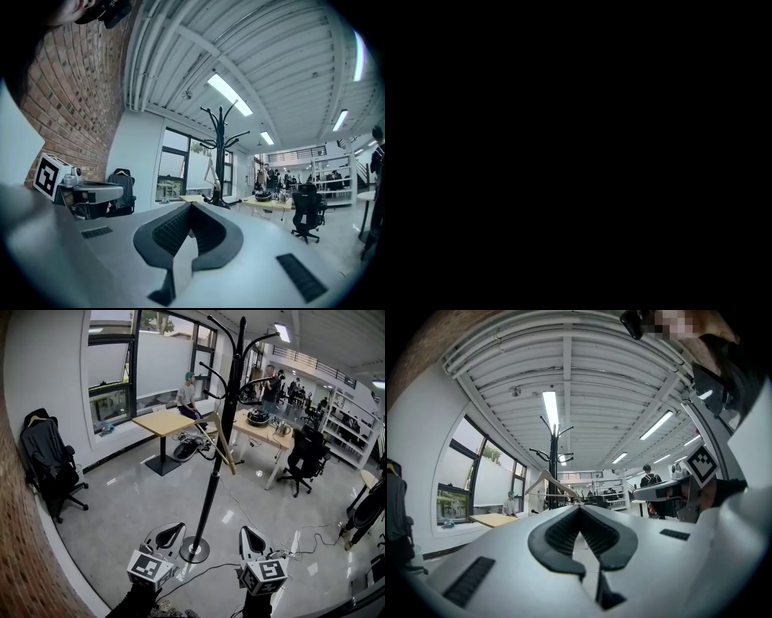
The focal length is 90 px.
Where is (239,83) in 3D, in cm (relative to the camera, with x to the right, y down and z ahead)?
(87.7, -132.6, 133.9)

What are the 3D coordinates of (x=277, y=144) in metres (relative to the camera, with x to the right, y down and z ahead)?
(3.654, -0.429, 3.076)

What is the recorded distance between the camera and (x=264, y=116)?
2.065m

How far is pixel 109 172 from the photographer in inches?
60.14

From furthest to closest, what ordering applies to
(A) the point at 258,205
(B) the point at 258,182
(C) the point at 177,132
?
(B) the point at 258,182, (C) the point at 177,132, (A) the point at 258,205

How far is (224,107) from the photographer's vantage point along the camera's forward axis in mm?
2054

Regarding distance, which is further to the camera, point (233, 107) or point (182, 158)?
point (182, 158)

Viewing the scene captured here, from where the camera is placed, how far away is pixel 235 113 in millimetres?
2183

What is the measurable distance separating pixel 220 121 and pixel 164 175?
238.8 cm

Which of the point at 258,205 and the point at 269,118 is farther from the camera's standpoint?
the point at 269,118

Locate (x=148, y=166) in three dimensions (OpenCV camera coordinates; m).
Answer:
(-1.073, 0.312, 2.049)

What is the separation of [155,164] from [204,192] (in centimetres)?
223.5

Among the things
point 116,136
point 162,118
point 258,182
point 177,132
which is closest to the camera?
point 116,136

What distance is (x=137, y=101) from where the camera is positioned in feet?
5.013

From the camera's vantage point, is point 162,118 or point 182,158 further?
point 182,158

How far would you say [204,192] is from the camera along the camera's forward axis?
11.178 ft

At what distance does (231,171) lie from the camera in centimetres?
430.3

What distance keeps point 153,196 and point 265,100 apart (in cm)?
348.8

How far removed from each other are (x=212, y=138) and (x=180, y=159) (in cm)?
144.5

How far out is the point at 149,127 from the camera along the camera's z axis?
2135 millimetres

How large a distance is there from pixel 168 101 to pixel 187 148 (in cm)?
155.0

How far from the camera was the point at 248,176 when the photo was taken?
3.729m

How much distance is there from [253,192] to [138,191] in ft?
17.408
